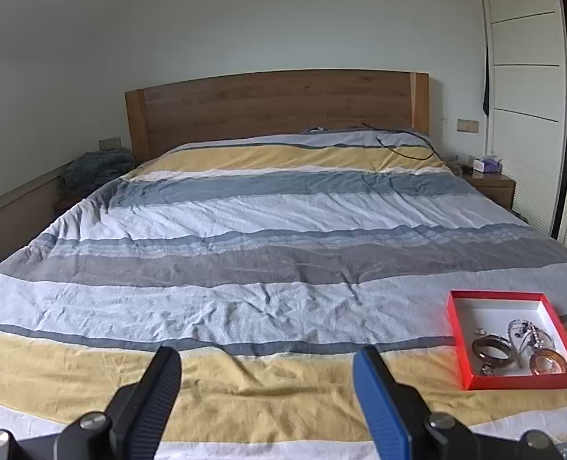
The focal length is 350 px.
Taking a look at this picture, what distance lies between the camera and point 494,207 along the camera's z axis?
1052 mm

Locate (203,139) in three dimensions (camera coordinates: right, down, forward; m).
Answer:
(-0.469, -0.544, 2.000)

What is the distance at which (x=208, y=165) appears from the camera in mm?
1615

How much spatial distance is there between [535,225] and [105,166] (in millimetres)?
2506

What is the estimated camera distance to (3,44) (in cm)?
118.5

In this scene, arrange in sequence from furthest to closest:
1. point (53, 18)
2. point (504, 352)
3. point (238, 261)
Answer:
point (53, 18), point (238, 261), point (504, 352)

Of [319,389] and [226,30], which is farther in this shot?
[226,30]

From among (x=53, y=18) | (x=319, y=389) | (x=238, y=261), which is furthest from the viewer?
(x=53, y=18)

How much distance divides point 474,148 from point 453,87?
0.44 m

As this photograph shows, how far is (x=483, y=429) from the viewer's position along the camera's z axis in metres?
0.32

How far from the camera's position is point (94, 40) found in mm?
1785

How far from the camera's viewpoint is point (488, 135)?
200.4 centimetres

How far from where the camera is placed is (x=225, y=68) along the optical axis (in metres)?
1.90

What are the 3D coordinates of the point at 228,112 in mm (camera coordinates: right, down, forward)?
(-313, -692, 1948)

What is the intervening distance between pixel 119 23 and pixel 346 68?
145.0 centimetres

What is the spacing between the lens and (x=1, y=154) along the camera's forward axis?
51.89 inches

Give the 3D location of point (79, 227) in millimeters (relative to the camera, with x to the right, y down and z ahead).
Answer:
(-682, -22, 1033)

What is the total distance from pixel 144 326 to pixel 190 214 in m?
0.56

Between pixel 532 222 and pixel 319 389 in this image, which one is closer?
pixel 319 389

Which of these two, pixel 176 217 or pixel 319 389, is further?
pixel 176 217

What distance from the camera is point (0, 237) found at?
1318 mm

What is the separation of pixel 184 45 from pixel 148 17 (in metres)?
0.33

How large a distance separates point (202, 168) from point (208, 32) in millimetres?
931
